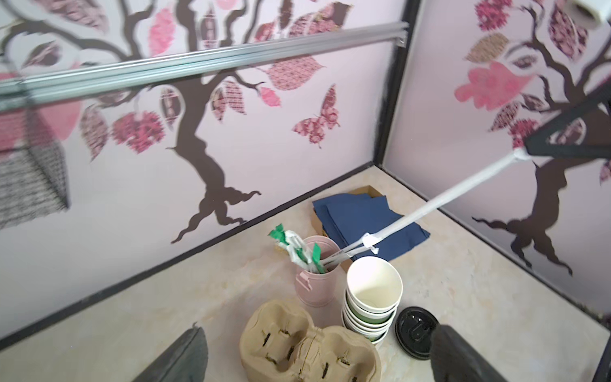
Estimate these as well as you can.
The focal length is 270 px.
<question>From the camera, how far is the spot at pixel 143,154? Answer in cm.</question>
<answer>55.3 centimeters.</answer>
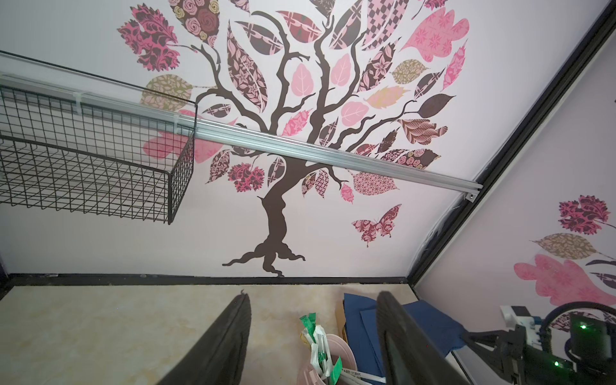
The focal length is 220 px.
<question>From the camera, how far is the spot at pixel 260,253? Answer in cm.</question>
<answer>66.0 centimeters.</answer>
